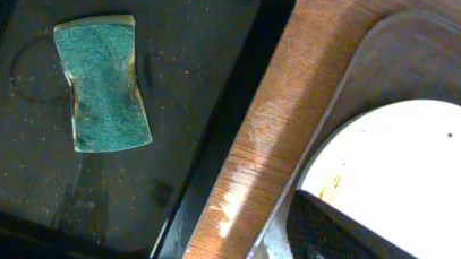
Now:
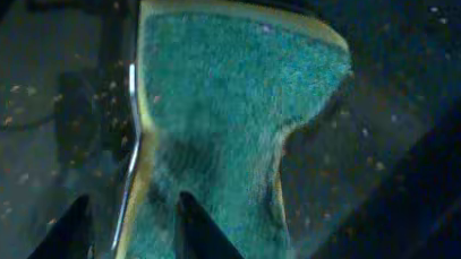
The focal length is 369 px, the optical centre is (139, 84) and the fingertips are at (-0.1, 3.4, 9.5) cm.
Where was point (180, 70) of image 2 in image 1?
[71, 48]
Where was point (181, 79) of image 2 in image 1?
[73, 51]
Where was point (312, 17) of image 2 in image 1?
[121, 14]
